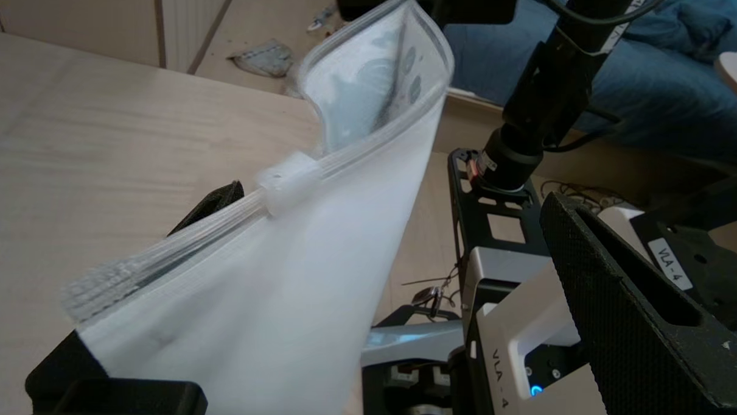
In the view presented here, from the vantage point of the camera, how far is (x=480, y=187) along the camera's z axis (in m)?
0.630

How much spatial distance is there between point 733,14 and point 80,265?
1999mm

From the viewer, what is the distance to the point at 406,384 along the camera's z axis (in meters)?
0.857

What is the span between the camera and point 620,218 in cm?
31.2

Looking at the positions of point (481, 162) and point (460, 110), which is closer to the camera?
point (481, 162)

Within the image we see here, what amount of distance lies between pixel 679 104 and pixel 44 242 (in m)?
1.795

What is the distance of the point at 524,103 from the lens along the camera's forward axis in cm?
53.2

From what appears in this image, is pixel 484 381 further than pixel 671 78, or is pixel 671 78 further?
pixel 671 78

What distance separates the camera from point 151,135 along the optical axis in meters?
0.311

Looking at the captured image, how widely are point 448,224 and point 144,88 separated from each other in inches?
46.25

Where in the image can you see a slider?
(289, 182)

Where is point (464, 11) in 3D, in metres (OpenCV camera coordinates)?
(0.058, -0.120, 0.244)

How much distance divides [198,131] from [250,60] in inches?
57.04

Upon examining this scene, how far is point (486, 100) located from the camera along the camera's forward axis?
135.9 centimetres

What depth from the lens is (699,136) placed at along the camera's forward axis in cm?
152.6

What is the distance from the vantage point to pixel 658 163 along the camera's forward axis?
5.564 feet

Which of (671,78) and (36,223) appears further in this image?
(671,78)

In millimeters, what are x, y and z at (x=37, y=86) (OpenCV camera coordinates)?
(-261, -95, 305)
